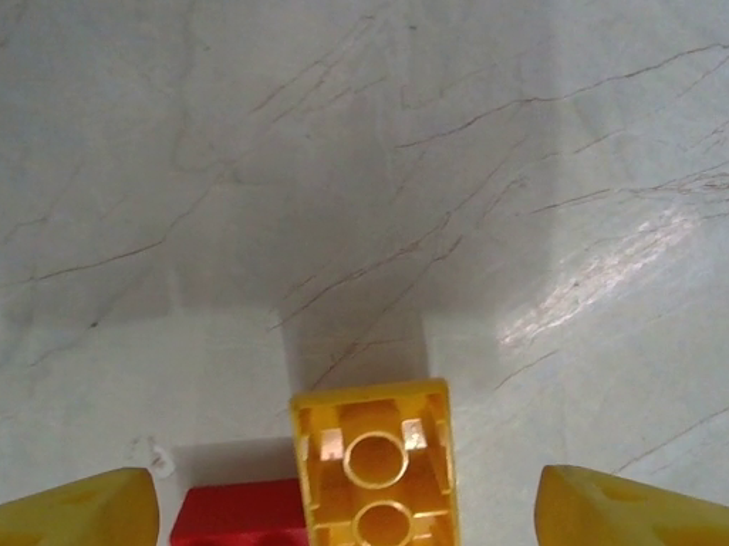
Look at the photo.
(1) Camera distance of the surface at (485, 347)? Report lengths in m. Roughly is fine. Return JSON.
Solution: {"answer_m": 0.13}
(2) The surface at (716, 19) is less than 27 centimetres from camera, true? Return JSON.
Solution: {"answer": true}
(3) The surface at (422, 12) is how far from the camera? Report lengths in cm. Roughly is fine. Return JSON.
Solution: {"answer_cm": 12}
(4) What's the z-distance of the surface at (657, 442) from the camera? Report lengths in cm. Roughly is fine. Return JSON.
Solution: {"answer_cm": 14}
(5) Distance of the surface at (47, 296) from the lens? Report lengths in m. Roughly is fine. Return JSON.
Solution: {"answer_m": 0.12}
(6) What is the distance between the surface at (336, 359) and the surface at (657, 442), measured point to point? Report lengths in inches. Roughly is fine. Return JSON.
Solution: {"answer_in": 3}
